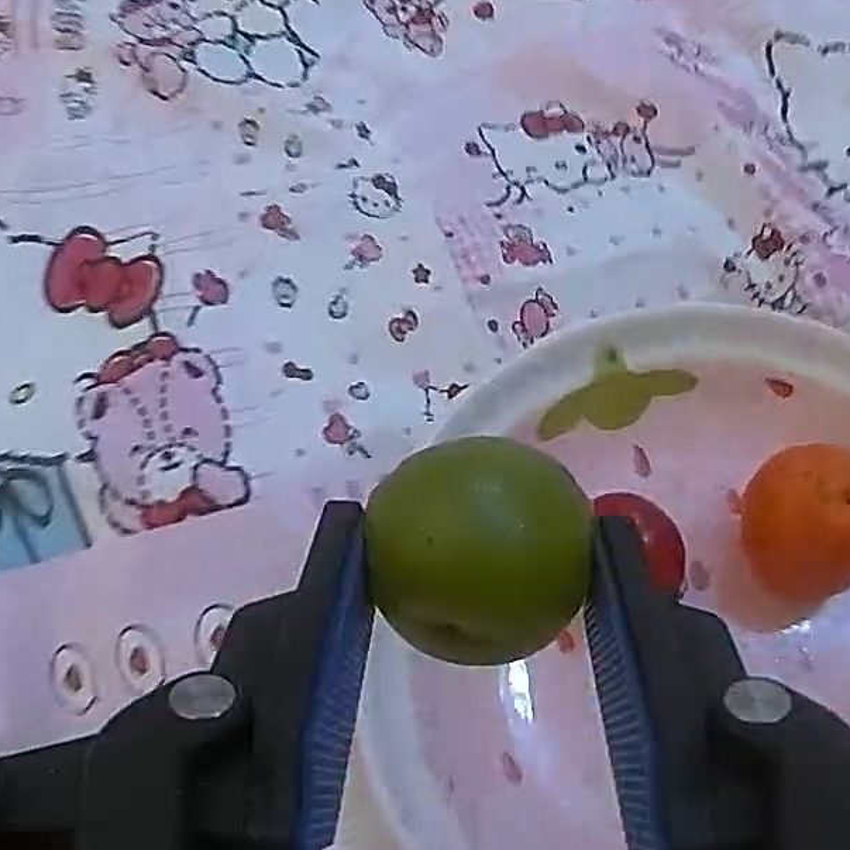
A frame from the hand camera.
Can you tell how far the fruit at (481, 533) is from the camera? roughly 10.5 centimeters
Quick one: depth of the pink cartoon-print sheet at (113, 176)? roughly 28.7 centimeters
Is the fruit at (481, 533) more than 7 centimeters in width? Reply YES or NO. NO
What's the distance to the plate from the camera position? roughly 19.7 centimeters
